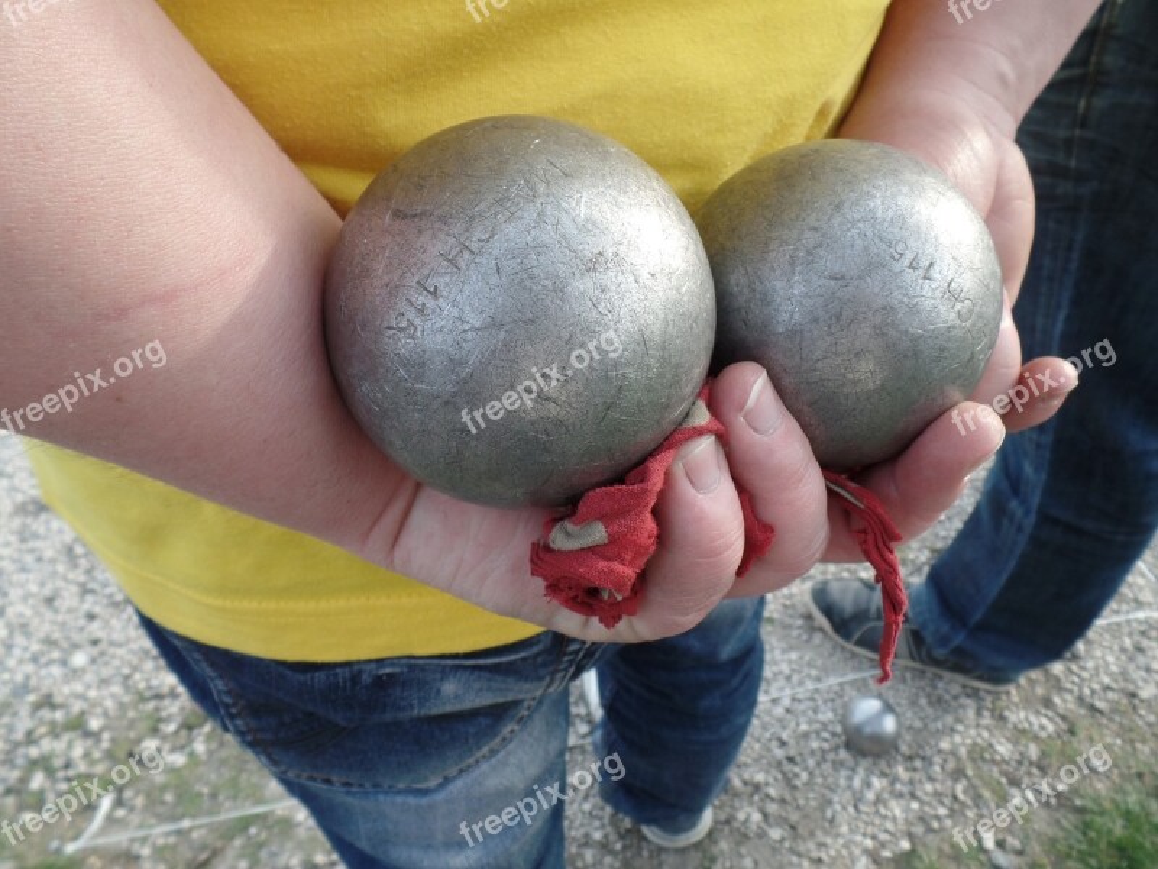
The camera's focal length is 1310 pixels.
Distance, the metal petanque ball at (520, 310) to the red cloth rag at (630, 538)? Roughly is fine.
About 0.05 m, straight-line.

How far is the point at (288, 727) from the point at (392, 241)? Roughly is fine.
Estimated: 0.14 m.

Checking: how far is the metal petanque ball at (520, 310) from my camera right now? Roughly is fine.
The metal petanque ball at (520, 310) sits about 0.25 m away.

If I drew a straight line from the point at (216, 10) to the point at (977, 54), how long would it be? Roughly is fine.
I get 0.19 m.

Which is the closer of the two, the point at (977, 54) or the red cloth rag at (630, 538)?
The red cloth rag at (630, 538) is closer.

